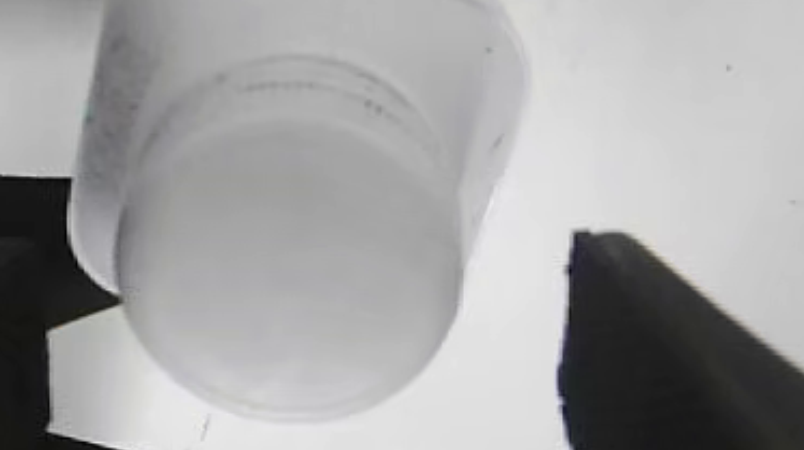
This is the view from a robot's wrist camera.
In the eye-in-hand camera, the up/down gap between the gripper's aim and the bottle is 2.5 cm up.
